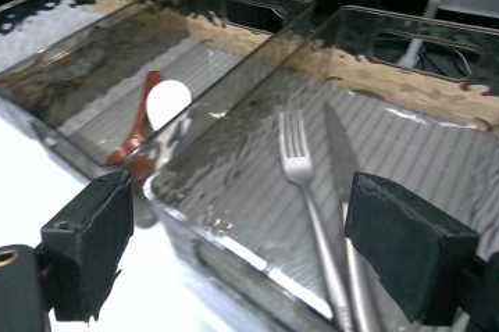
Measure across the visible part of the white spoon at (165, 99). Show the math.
True span ~ 4.9 cm
Endpoints: (148, 114), (184, 84)
Span in the image = sqrt((184 - 148)**2 + (114 - 84)**2) = 47 px
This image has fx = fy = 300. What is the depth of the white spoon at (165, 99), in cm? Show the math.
Depth = focal length * true span / span in the image = 300 * 4.9 / 47 = 31.3 cm
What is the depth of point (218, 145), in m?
0.203
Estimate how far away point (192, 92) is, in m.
0.341
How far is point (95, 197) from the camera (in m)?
0.076
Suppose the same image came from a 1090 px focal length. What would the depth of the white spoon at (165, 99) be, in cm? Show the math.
Depth = focal length * true span / span in the image = 1090 * 4.9 / 47 = 113.6 cm
